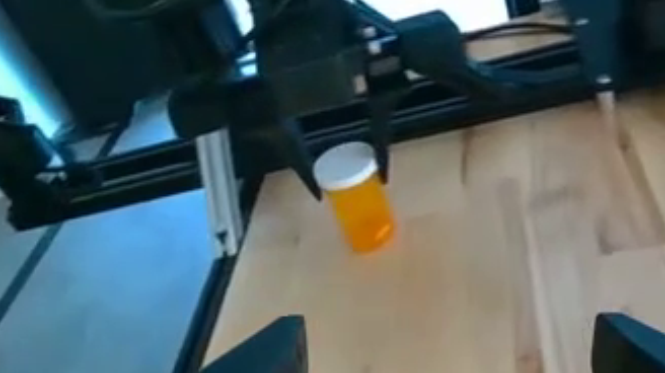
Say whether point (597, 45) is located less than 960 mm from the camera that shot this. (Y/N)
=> Y
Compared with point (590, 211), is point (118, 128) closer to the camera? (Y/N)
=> N
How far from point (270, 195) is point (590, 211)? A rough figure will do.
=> 273 mm
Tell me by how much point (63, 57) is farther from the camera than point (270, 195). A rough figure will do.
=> 2187 mm
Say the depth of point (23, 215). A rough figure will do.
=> 685 mm
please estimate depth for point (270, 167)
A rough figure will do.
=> 607 mm
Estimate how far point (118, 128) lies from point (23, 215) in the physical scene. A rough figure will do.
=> 2333 mm
